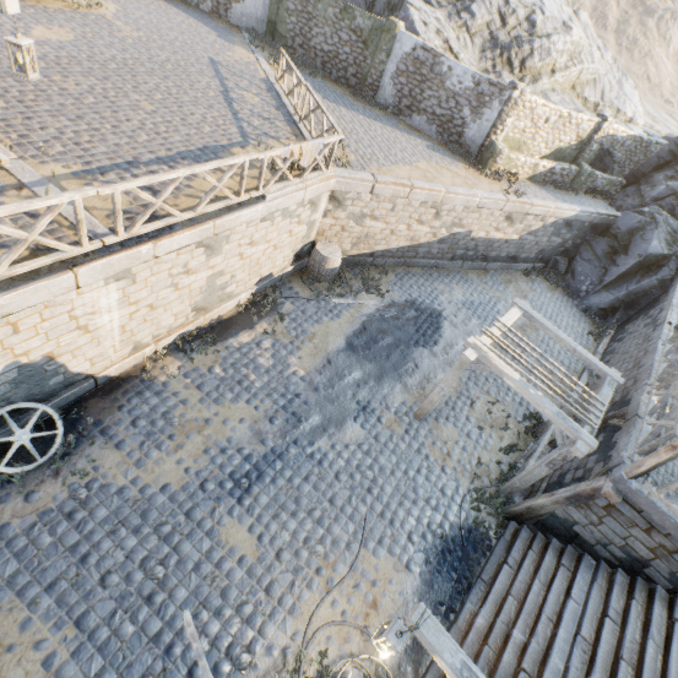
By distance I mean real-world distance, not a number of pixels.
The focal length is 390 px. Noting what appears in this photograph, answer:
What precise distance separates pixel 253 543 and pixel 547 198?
17.4 meters

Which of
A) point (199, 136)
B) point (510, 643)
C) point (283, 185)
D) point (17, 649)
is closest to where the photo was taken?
point (17, 649)

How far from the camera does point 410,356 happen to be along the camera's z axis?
1230 cm

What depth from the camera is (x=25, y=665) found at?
232 inches

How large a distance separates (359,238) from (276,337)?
16.6 ft

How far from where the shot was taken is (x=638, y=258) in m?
16.4

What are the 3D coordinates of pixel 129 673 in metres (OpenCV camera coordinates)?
(-3.05, 4.87, 6.13)

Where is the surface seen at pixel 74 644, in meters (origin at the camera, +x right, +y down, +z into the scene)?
(-3.87, 4.46, 6.16)

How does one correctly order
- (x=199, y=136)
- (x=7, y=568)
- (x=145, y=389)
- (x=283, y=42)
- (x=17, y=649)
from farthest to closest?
(x=283, y=42)
(x=199, y=136)
(x=145, y=389)
(x=7, y=568)
(x=17, y=649)

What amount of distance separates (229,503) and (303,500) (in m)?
1.48

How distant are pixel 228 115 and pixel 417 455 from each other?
11502 millimetres

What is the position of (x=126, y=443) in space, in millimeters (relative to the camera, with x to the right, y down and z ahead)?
(-4236, 2067, 8173)

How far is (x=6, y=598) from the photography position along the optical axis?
6.27m

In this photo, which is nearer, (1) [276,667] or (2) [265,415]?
(1) [276,667]

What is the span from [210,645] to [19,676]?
97.5 inches

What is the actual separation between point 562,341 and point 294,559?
8.10 m

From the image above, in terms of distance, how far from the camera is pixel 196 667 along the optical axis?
637 cm

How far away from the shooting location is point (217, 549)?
744 centimetres

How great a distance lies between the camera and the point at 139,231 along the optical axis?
23.5ft

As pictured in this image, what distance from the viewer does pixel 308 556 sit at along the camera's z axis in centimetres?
781

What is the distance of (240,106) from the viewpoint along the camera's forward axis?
42.3 ft

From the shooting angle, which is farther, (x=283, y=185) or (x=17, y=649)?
(x=283, y=185)

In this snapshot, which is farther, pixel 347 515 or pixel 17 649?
pixel 347 515
